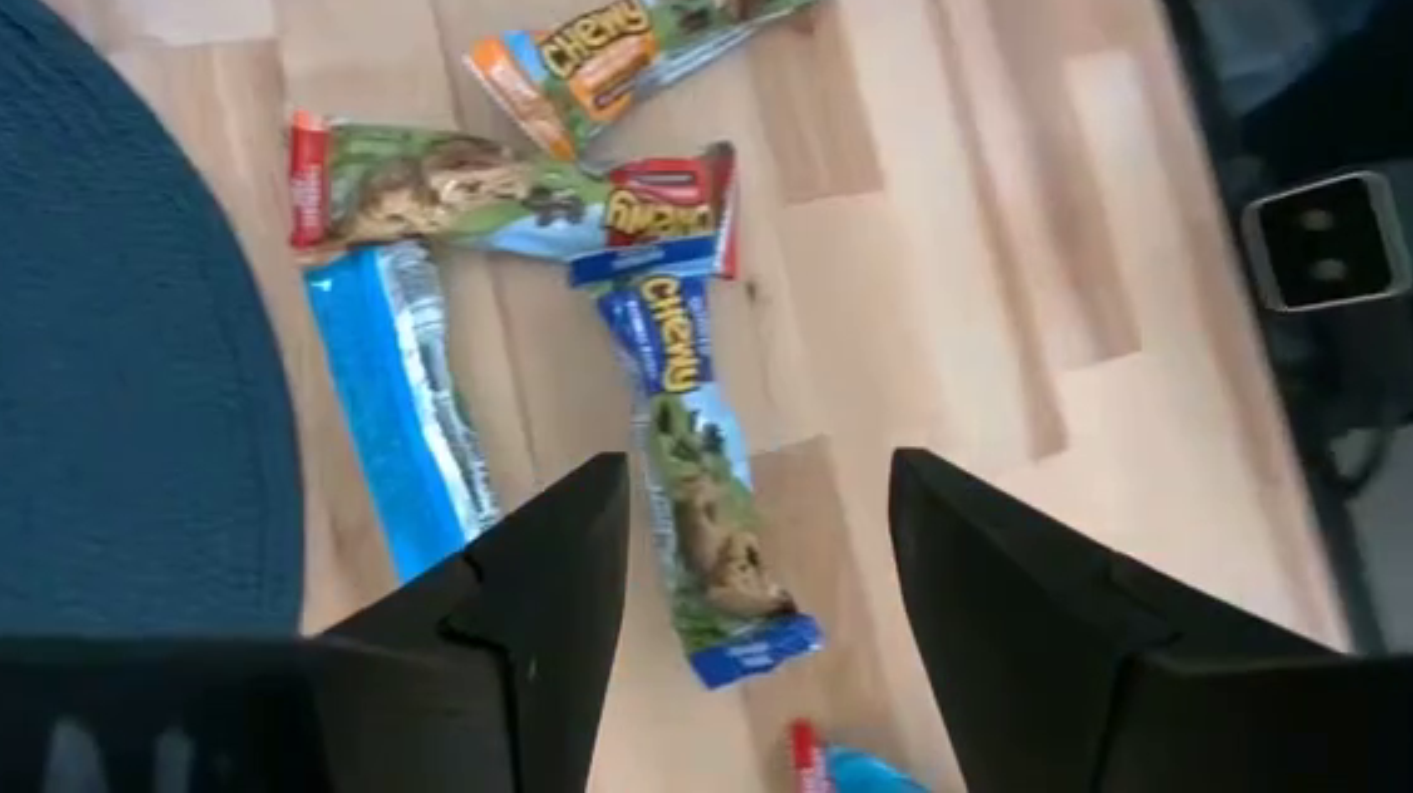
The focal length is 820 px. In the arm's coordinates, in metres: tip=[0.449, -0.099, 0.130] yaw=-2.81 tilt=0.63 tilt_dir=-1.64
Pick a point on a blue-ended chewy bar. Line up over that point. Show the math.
Blue-ended chewy bar: at (709, 493)
Going straight down, the gripper lands at: (605, 514)
Offset right in the image ≈ 0.025 m
Offset up in the image ≈ 0.006 m
Image right, in the arm's axes = (cos(yaw), sin(yaw)) = (cos(-2.81), sin(-2.81)) = (-0.946, -0.326)
Image up, in the arm's axes = (-sin(yaw), cos(yaw)) = (0.326, -0.946)
Move = offset right * image right + offset up * image up = 0.025 * (-0.946, -0.326) + 0.006 * (0.326, -0.946) = (-0.022, -0.014) m
New position = tip + move = (0.449, -0.099) + (-0.022, -0.014) = (0.427, -0.113) m
Length of the move = sqrt((-0.022)^2 + (-0.014)^2) = 0.026 m
Lined up before the move (within 0.02 m)? 0.026 >= 0.02, so no
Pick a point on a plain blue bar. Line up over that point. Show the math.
Plain blue bar: at (405, 402)
Going straight down, the gripper lands at: (605, 514)
Offset right in the image ≈ -0.055 m
Offset up in the image ≈ 0.026 m
Image right, in the arm's axes = (cos(yaw), sin(yaw)) = (cos(-2.81), sin(-2.81)) = (-0.946, -0.326)
Image up, in the arm's axes = (-sin(yaw), cos(yaw)) = (0.326, -0.946)
Move = offset right * image right + offset up * image up = -0.055 * (-0.946, -0.326) + 0.026 * (0.326, -0.946) = (0.061, -0.007) m
New position = tip + move = (0.449, -0.099) + (0.061, -0.007) = (0.510, -0.106) m
Length of the move = sqrt(0.061^2 + (-0.007)^2) = 0.061 m
Lined up before the move (within 0.02 m)? 0.061 >= 0.02, so no
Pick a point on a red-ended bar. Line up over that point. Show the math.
Red-ended bar: at (447, 179)
Going straight down, the gripper lands at: (605, 514)
Offset right in the image ≈ -0.048 m
Offset up in the image ≈ 0.086 m
Image right, in the arm's axes = (cos(yaw), sin(yaw)) = (cos(-2.81), sin(-2.81)) = (-0.946, -0.326)
Image up, in the arm's axes = (-sin(yaw), cos(yaw)) = (0.326, -0.946)
Move = offset right * image right + offset up * image up = -0.048 * (-0.946, -0.326) + 0.086 * (0.326, -0.946) = (0.073, -0.066) m
New position = tip + move = (0.449, -0.099) + (0.073, -0.066) = (0.522, -0.165) m
Length of the move = sqrt(0.073^2 + (-0.066)^2) = 0.098 m
Lined up before the move (within 0.02 m)? 0.098 >= 0.02, so no
